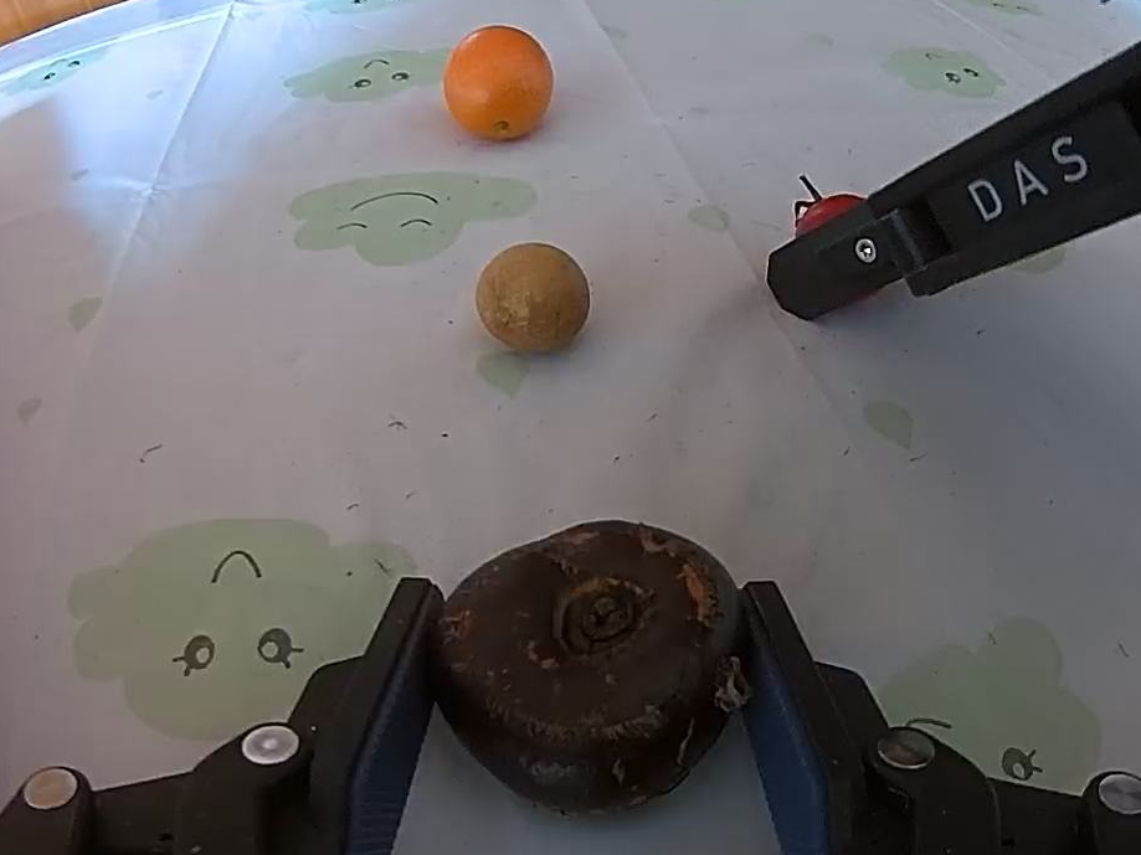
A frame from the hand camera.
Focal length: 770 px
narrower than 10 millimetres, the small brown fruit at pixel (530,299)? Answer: no
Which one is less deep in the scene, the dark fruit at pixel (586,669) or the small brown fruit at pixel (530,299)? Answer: The dark fruit is in front.
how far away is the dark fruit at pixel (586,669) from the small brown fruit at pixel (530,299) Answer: Around 3.2 inches, point to point.
